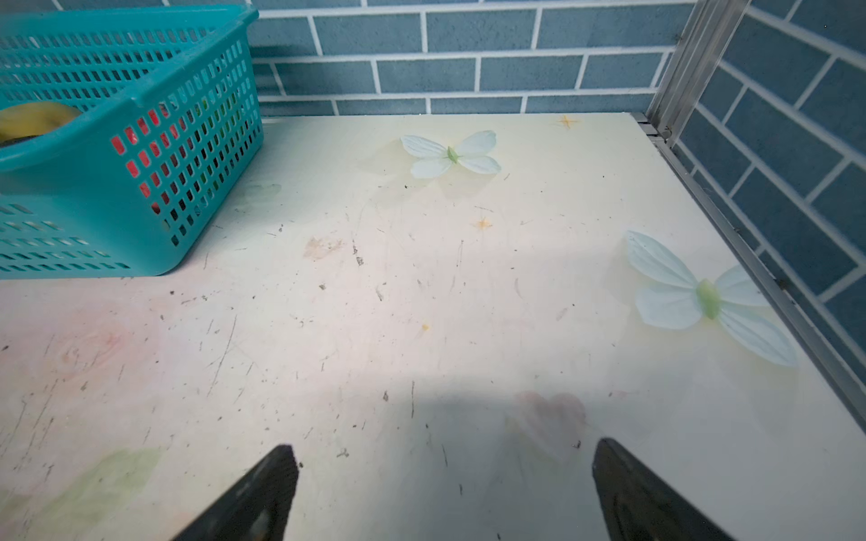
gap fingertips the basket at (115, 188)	22.4 centimetres
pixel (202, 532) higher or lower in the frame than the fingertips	lower
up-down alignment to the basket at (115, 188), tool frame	5.4 centimetres up
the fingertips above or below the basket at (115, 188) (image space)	below
